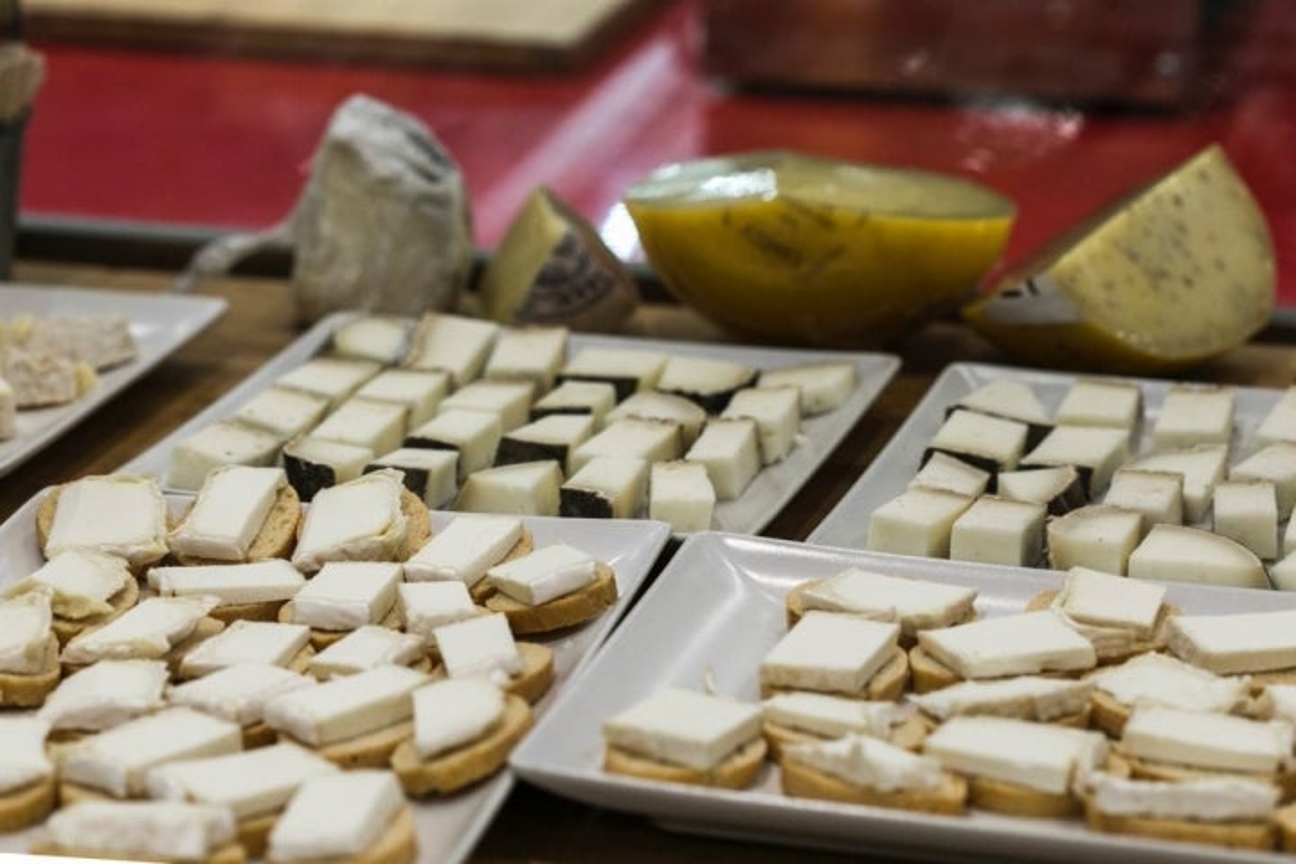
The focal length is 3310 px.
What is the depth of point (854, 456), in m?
1.33
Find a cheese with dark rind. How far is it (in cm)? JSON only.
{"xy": [1145, 279], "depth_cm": 137.0}
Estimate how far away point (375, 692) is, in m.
1.04
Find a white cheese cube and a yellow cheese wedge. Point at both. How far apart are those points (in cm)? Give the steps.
White cheese cube: at (684, 728), depth ≈ 102.4 cm
Yellow cheese wedge: at (816, 242), depth ≈ 137.5 cm
Difference across the image ≈ 18.0 cm
Depth difference = 137.5 - 102.4 = 35.1 cm
Total distance = sqrt(difference across the image^2 + depth difference^2) = sqrt(18.0^2 + 35.1^2) = 39.4 cm
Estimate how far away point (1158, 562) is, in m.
1.16
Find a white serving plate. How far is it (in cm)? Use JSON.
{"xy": [755, 357], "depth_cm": 139.4}
